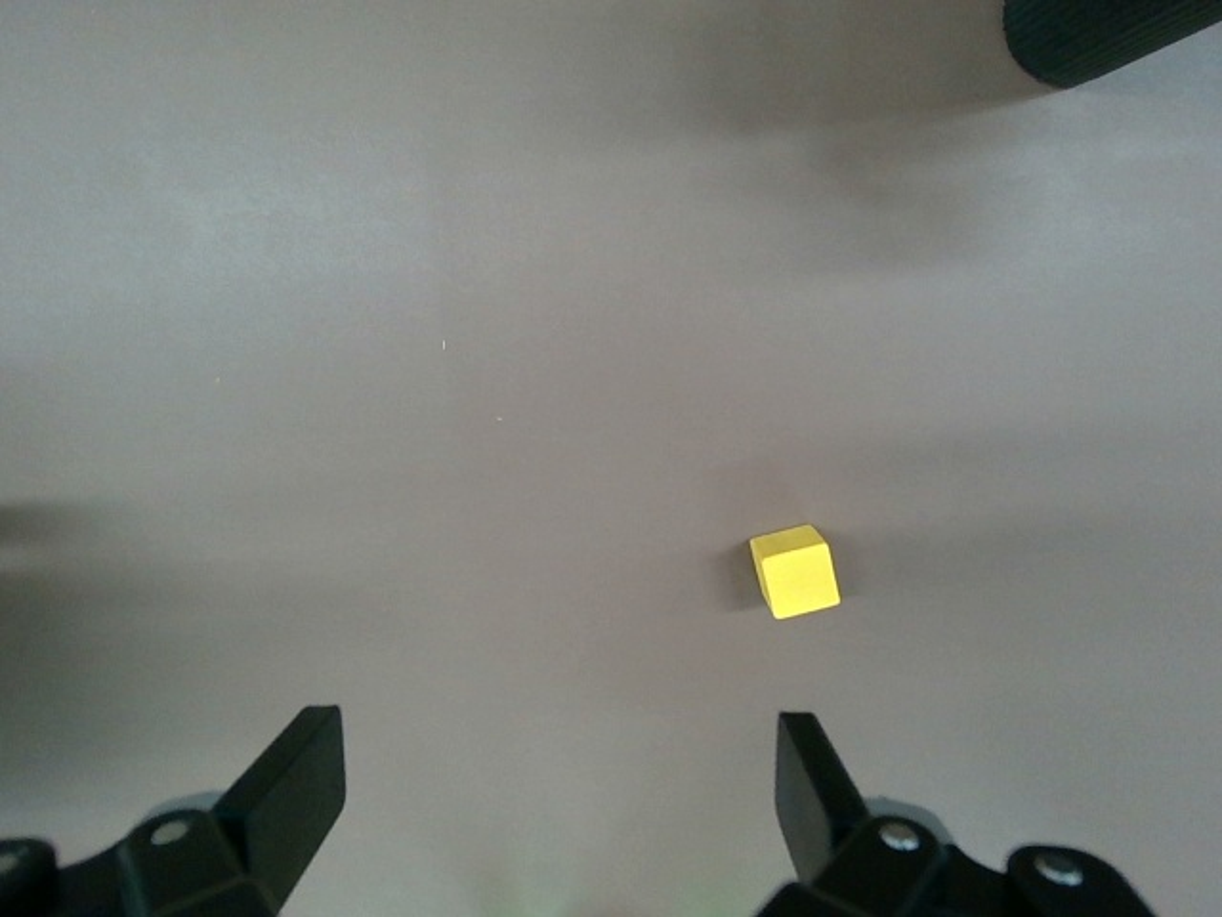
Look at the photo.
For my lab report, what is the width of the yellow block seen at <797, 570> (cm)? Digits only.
5.5

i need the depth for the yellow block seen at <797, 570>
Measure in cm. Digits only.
53.4

